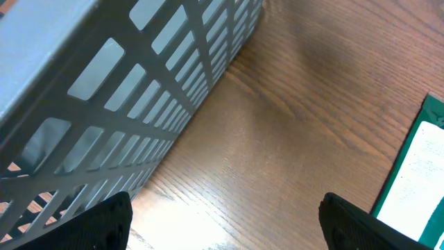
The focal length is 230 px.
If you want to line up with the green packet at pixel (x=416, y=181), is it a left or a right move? right
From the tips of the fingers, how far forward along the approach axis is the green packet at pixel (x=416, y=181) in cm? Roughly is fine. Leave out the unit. 14
